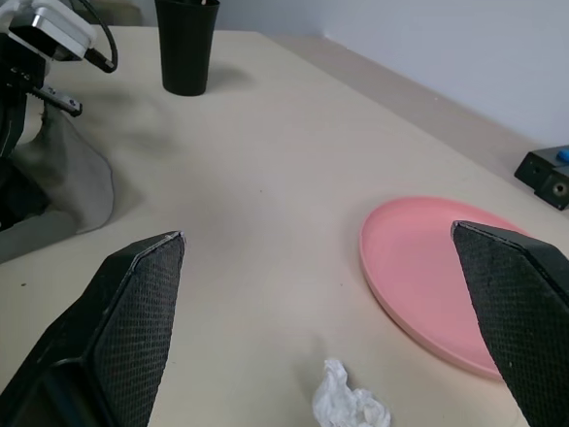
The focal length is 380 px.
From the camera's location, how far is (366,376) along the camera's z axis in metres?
0.243

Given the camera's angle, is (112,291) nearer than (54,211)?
Yes

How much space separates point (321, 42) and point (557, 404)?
95.2 cm

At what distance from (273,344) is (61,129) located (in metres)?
0.277

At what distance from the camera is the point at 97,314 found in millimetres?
61

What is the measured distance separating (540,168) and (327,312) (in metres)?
0.385

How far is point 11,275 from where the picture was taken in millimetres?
256

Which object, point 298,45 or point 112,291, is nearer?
point 112,291

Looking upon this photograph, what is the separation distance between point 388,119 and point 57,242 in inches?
19.21

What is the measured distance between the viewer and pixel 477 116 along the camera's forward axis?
2.292 feet

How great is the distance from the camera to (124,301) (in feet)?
0.216

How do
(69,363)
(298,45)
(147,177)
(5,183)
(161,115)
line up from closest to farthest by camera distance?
(69,363), (5,183), (147,177), (161,115), (298,45)

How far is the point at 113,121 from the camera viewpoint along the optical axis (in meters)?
0.436

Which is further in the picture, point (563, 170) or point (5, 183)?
point (563, 170)

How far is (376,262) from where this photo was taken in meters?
0.320

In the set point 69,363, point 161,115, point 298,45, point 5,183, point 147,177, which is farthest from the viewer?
point 298,45

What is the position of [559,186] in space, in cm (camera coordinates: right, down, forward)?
(33.6, -3.3, 47.0)

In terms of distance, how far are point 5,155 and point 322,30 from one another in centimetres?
82.0

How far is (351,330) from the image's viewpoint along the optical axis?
0.885 feet

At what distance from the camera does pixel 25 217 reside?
0.867 feet

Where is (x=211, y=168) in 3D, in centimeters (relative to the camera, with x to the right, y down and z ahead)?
(-7.5, -4.7, 39.8)

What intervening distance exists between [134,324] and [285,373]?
7.32 inches

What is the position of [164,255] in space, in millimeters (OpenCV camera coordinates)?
(-27, 10, 87)
